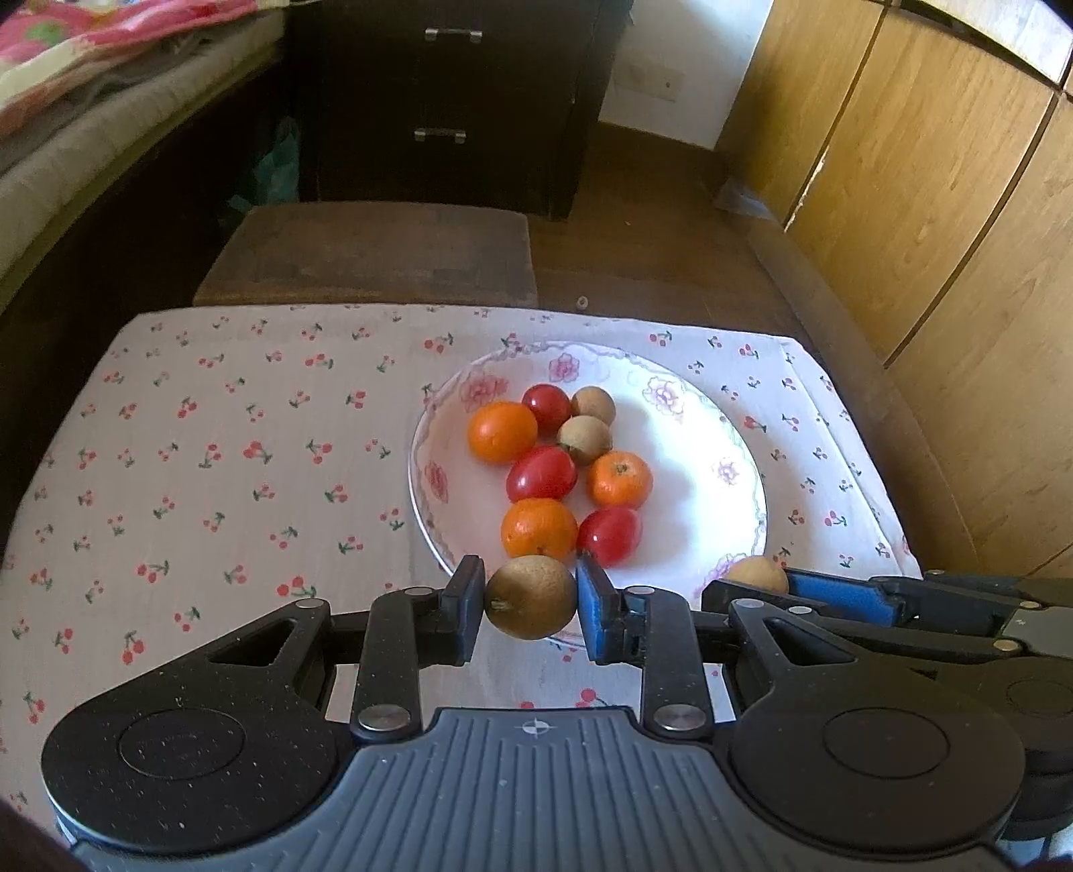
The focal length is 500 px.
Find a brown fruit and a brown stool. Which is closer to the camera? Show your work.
Brown fruit: pixel (530, 597), depth ≈ 13.6 cm
Brown stool: pixel (375, 249), depth ≈ 38.0 cm
Depths: 13.6 < 38.0
Closer to the camera: brown fruit
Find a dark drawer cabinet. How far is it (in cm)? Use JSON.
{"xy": [442, 101], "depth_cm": 70.4}
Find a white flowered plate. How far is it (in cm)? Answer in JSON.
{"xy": [704, 470], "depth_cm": 28.3}
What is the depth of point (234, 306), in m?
0.316
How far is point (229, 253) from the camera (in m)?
0.351
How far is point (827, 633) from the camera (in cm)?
8.0
